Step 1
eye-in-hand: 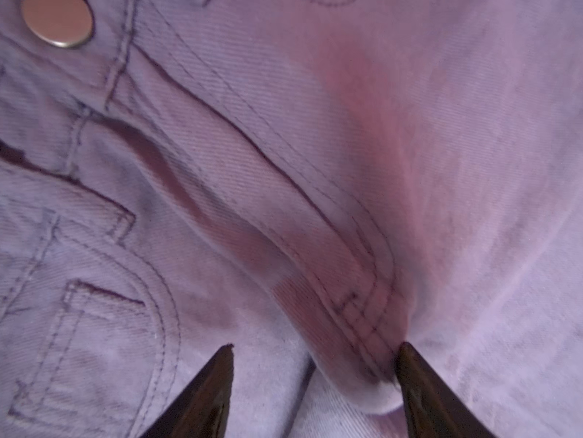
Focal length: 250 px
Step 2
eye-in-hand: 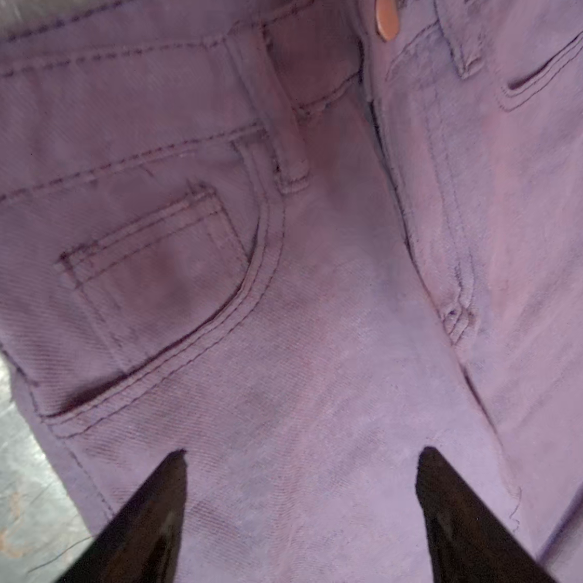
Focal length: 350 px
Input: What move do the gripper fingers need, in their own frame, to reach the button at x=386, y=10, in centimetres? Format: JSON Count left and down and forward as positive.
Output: {"left_cm": -3.7, "down_cm": -11.3, "forward_cm": 11.5}
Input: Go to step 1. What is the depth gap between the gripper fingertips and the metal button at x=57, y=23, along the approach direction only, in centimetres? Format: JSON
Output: {"answer_cm": 3.4}
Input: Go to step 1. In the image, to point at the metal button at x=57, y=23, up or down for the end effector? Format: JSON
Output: {"answer": "up"}
